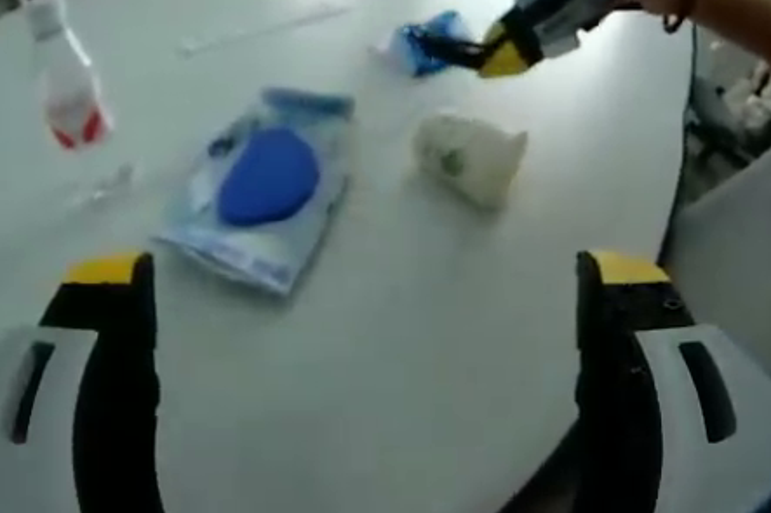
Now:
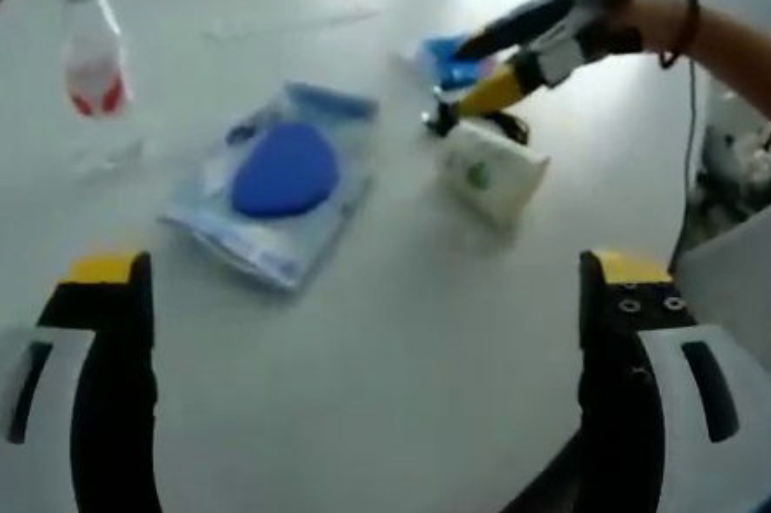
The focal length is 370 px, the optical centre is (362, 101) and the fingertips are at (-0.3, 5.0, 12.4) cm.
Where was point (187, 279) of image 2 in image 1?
[182, 293]
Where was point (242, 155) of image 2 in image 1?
[226, 167]
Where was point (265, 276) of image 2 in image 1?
[258, 282]
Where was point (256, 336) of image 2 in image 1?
[253, 342]
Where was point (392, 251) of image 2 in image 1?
[379, 244]
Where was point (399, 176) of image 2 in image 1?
[379, 169]
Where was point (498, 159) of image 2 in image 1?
[474, 141]
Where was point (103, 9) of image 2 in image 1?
[72, 43]
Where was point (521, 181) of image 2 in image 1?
[500, 161]
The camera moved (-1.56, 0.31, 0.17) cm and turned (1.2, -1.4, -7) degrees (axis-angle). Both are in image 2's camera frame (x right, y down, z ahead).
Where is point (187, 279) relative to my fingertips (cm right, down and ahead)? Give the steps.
In image 1: (182, 293)
Lens distortion: too large to triangulate
Depth by eye ≈ 20.3 cm
Right of the camera ≈ -11.6 cm
Down from the camera ≈ 11.7 cm
From the fingertips = (right, down, depth) - fingertips = (-11.6, 11.7, 20.3) - (-0.3, 5.0, 12.4) = (-11.3, 6.7, 7.9) cm
Would closing now pinch that exact spot? no
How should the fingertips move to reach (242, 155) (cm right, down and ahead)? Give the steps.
In image 1: (226, 167)
Lens distortion: too large to triangulate
Depth by eye ≈ 29.6 cm
Right of the camera ≈ -10.0 cm
Down from the camera ≈ 4.5 cm
From the fingertips = (right, down, depth) - fingertips = (-10.0, 4.5, 29.6) - (-0.3, 5.0, 12.4) = (-9.7, -0.5, 17.2) cm
Would closing now pinch that exact spot? no
